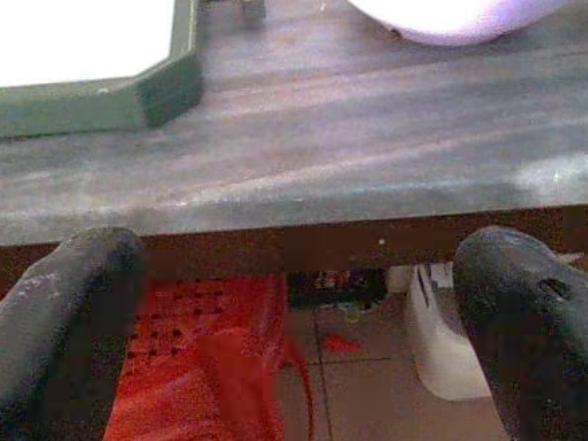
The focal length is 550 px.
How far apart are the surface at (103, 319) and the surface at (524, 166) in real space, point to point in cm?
They're about 16.2 centimeters apart.
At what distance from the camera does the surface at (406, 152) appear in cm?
Around 20.1 centimeters.
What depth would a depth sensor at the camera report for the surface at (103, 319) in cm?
Depth: 7.9 centimeters.
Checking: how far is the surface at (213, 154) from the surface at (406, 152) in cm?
Roughly 7.1 centimeters.
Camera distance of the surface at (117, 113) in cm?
20.4 centimeters or so.
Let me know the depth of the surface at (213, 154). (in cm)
Its depth is about 20.2 centimeters.
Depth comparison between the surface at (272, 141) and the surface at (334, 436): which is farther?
The surface at (334, 436) is further.
